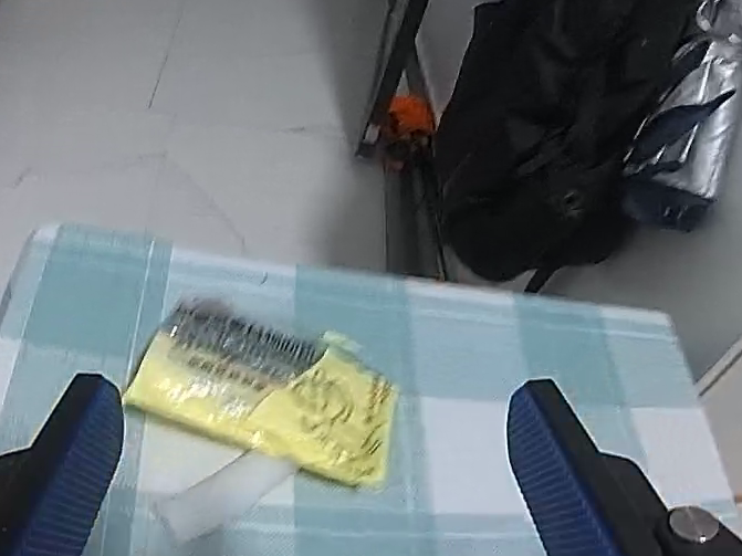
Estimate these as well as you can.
What is the true length of the yellow packet near (241,383), not its size in pixels?
1. 122 millimetres
2. 249 millimetres
=> 1. 122 millimetres
How far is the yellow packet near (241,383) from me, looking through this camera?
1. 308 millimetres
2. 667 millimetres
=> 1. 308 millimetres
